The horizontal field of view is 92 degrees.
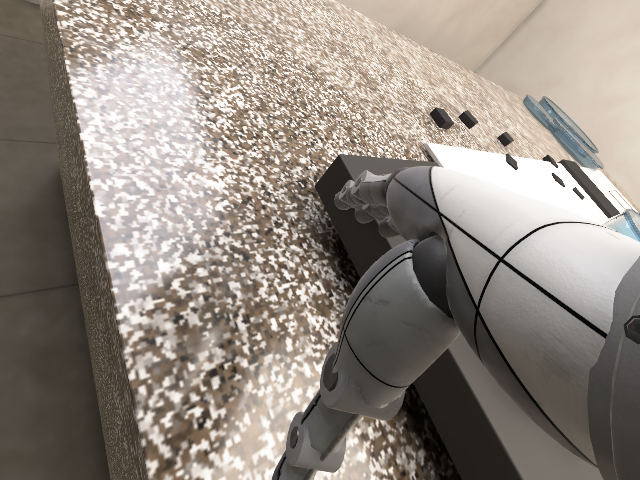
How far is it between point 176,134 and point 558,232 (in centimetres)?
33.0

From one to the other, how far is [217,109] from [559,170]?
4.253 feet

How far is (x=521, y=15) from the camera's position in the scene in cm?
245.3

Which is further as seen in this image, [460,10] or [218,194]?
[460,10]

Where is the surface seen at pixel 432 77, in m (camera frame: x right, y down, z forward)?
(0.351, -0.507, 0.963)

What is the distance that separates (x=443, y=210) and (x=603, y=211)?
4.914 ft

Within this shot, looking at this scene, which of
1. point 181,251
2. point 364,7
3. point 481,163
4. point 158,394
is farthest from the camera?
point 364,7

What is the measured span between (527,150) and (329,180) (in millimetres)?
1134

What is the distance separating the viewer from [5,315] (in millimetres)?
714

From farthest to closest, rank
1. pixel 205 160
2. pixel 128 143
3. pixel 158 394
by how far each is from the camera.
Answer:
1. pixel 205 160
2. pixel 128 143
3. pixel 158 394

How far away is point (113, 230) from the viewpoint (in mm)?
229

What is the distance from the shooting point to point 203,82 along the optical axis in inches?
14.69

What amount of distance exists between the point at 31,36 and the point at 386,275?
170.5 centimetres

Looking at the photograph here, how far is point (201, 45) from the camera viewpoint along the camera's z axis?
0.411 meters

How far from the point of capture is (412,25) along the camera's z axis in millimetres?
2098

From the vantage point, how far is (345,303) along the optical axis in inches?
12.10

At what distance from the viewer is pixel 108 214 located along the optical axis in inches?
9.19

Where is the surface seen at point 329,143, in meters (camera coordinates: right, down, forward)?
(0.014, -0.140, 0.449)

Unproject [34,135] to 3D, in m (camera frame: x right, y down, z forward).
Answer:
(-0.891, -0.326, 0.964)

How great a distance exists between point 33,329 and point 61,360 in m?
0.099

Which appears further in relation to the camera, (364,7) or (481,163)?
(364,7)

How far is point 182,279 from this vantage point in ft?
0.776

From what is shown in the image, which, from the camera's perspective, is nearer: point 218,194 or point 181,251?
point 181,251
